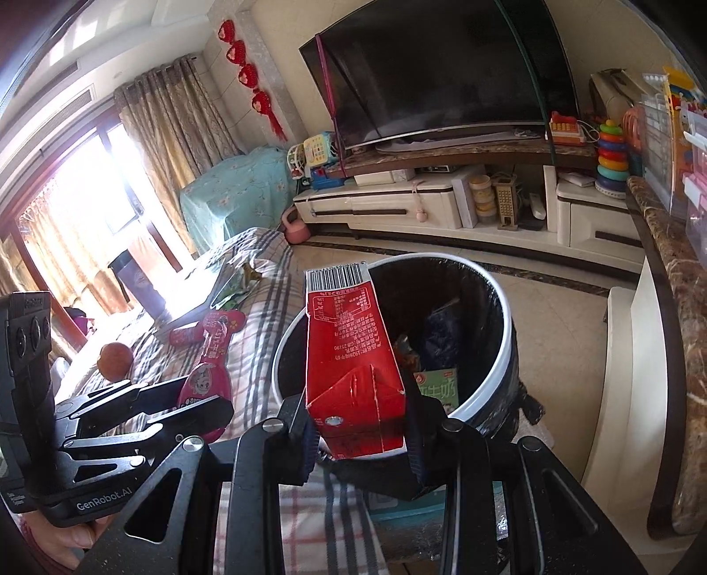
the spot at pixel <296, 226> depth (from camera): 179 cm
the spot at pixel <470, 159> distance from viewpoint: 81 cm
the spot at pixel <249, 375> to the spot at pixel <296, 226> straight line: 168 cm
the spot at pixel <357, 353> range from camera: 9 cm
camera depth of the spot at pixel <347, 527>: 14 cm
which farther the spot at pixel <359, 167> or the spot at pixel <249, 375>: the spot at pixel <359, 167>
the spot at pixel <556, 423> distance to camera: 47 cm
